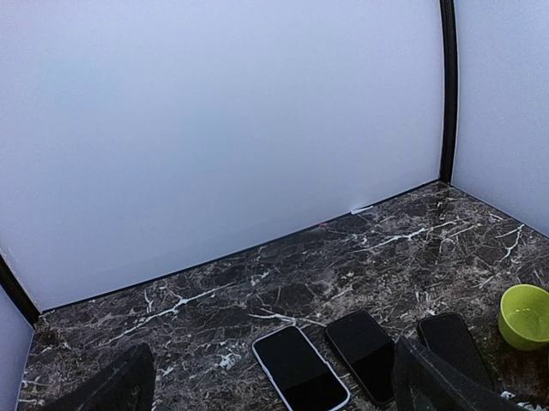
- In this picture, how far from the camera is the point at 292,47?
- Approximately 20.1in
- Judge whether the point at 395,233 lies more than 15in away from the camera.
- Yes
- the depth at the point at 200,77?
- Approximately 18.9in
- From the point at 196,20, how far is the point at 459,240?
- Approximately 26.2in
